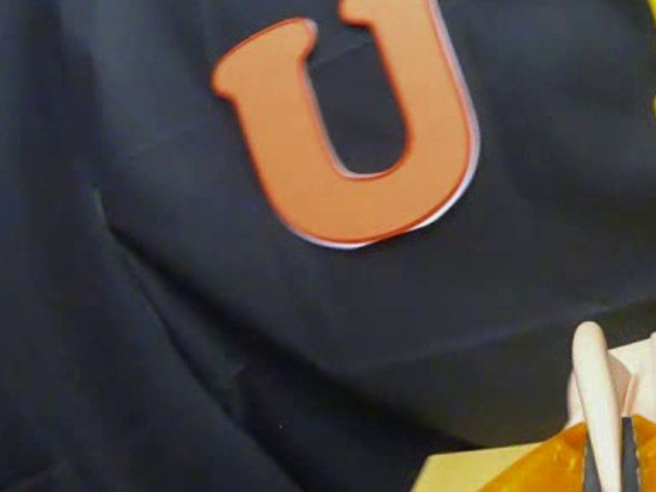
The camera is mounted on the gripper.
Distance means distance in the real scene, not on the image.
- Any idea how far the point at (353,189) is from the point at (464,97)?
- Around 168 mm.
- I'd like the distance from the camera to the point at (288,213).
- The depth is 653 mm.
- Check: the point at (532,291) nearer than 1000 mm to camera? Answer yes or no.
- Yes
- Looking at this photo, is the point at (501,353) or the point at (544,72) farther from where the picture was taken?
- The point at (501,353), it's more distant.
